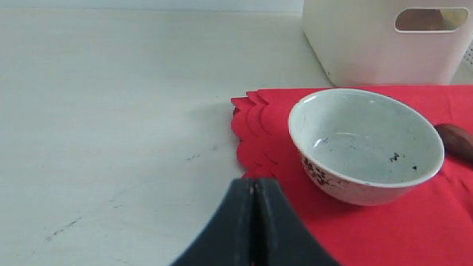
[request] Which half of the picture would contain the pale bowl at pixel (365, 145), right or left, after a flip that keeps the top and bottom edges where they are?
[reply] left
[request] If this picture were projected onto a translucent screen, which side would the red cloth at pixel (414, 248) be on for someone watching from behind it: right or left?
[reply] left
